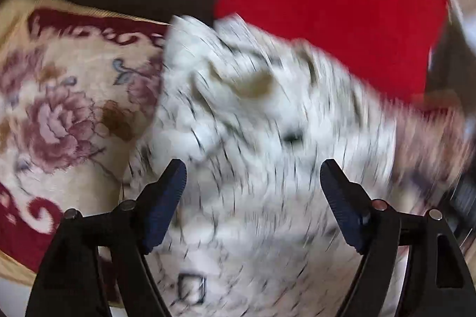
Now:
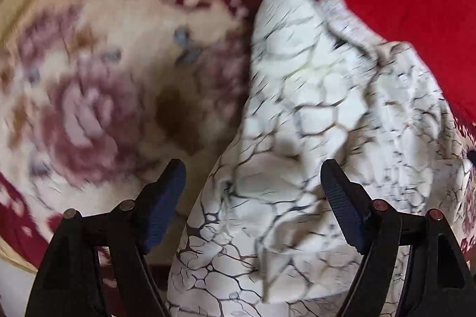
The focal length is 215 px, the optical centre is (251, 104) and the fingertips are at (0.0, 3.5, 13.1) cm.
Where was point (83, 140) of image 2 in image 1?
[54, 140]
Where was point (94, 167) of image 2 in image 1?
[62, 157]
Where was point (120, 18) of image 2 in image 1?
[74, 55]
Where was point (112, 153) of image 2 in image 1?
[73, 146]
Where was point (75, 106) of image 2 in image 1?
[46, 118]
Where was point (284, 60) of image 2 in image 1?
[185, 71]
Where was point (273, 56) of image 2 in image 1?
[177, 69]
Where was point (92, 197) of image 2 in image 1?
[61, 178]
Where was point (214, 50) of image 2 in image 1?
[140, 72]
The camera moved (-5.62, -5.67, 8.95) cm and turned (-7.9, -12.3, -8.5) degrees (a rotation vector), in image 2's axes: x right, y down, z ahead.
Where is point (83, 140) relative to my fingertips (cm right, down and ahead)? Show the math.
Same point in image 1: (54, 140)
Lens distortion: too large to triangulate
Estimated depth ≈ 17.0 cm
Right of the camera ≈ -17.4 cm
Down from the camera ≈ 3.8 cm
Offset = (right, down, depth) − fingertips = (-17.4, 3.8, 17.0) − (0.0, 3.5, 13.1) = (-17.4, 0.3, 3.9) cm
Is that point where the fingertips would close? no
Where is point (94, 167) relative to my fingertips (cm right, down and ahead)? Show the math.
Same point in image 1: (62, 157)
Lens distortion: too large to triangulate
Estimated depth ≈ 16.4 cm
Right of the camera ≈ -15.5 cm
Down from the camera ≈ 6.3 cm
Offset = (right, down, depth) − fingertips = (-15.5, 6.3, 16.4) − (0.0, 3.5, 13.1) = (-15.5, 2.8, 3.3) cm
Is that point where the fingertips would close? no
